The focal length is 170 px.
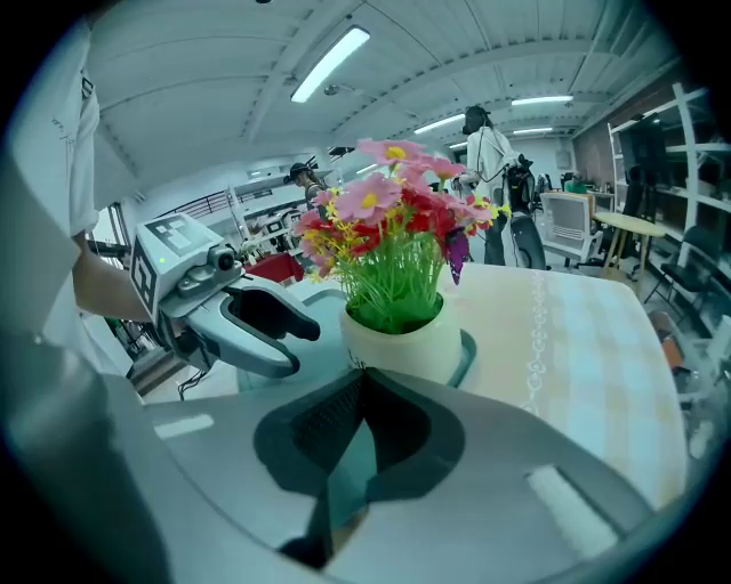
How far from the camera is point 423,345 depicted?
0.13 metres

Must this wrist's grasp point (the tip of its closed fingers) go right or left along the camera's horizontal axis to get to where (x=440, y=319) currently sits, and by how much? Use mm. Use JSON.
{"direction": "right", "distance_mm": 66}

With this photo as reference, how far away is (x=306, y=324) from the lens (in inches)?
6.92

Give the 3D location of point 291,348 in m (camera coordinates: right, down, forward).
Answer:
(-0.122, 0.101, 0.260)

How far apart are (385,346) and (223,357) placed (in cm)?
12.7

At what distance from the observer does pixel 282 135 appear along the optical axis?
2.57 metres

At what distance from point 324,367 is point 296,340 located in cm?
9.7

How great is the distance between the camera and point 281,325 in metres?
0.18

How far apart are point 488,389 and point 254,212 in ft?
9.48

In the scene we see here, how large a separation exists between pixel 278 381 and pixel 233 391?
86mm

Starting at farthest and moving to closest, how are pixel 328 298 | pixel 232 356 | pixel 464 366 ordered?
1. pixel 328 298
2. pixel 464 366
3. pixel 232 356

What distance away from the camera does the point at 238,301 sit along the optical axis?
0.502ft

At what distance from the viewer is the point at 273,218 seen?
2.40m

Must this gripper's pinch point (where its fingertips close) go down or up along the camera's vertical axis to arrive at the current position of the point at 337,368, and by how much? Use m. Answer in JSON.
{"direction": "down", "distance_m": 0.050}

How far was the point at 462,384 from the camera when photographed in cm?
14.0

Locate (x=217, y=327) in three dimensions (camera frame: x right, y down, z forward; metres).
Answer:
(-0.113, 0.032, 0.105)

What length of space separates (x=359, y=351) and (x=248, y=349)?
0.09 meters

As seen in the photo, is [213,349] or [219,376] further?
[219,376]

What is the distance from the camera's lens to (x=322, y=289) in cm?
47.3

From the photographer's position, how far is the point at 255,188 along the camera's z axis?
87.98 inches

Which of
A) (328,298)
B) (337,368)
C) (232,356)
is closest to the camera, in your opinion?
(232,356)

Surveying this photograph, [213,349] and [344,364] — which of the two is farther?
[344,364]

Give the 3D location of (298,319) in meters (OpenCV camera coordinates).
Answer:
(-0.072, 0.036, 0.174)

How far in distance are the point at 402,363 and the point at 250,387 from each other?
21.9 centimetres

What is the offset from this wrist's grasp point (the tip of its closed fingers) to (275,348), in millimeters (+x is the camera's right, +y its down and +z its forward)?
(-62, -6, 12)

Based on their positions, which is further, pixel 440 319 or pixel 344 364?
pixel 344 364

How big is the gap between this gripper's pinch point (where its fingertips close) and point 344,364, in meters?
0.11
